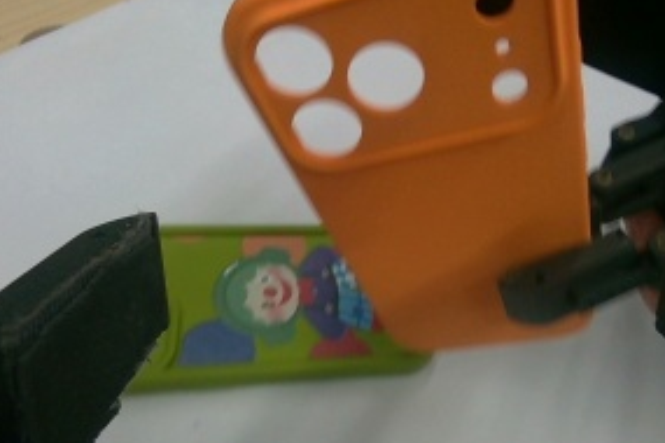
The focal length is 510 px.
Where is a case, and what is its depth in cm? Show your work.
Location: (456, 187)
Edge pixels: (279, 145), (583, 123)
Size in the image = √((583 - 279)² + (145 - 123)²) = 305 px
Physical size ≈ 7.3 cm
Depth = focal length × physical size / size in the image = 510 × 7.3 / 305 = 12.2 cm
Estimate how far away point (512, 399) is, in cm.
22.6
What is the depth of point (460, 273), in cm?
15.9
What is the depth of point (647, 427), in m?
0.23
